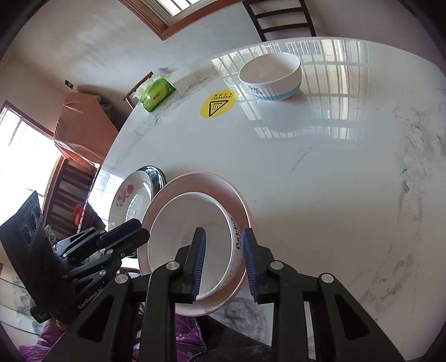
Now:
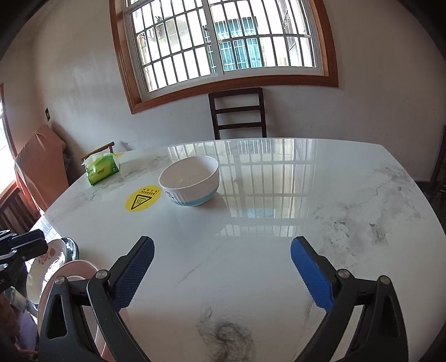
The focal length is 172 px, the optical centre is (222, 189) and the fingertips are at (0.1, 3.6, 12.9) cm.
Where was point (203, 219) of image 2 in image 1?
[291, 112]
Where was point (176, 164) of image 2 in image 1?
[251, 61]
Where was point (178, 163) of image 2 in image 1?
[254, 61]
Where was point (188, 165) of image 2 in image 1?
[265, 61]
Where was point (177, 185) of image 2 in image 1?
[262, 80]
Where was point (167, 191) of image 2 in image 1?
[254, 87]
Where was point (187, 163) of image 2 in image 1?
[263, 60]
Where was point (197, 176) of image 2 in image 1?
[275, 72]
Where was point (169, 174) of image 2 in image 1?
[248, 71]
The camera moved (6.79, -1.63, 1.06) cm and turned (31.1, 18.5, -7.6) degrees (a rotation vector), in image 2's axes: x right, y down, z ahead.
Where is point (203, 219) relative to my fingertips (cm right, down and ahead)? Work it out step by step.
Same point in image 1: (291, 112)
Lens distortion: too large to triangulate
Depth ~ 28.5 cm
Right of the camera = (x - centre x) * depth / focal length = (203 - 222) * 28.5 / 172 = -3.1 cm
Down from the camera = (y - centre y) * depth / focal length = (219 - 189) * 28.5 / 172 = 5.0 cm
Offset = (right, down, depth) - fingertips = (-3.1, 5.0, 28.5) - (0.1, 3.6, 12.9) = (-3.2, 1.4, 15.6) cm
Would the fingertips close on that exact spot? no
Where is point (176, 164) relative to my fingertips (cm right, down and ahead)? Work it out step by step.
Same point in image 1: (251, 61)
Lens distortion: too large to triangulate
Depth ~ 34.5 cm
Right of the camera ~ -9.7 cm
Down from the camera ~ -5.2 cm
Offset = (right, down, depth) - fingertips = (-9.7, -5.2, 34.5) - (0.1, 3.6, 12.9) = (-9.8, -8.8, 21.6) cm
Would the fingertips close on that exact spot? no
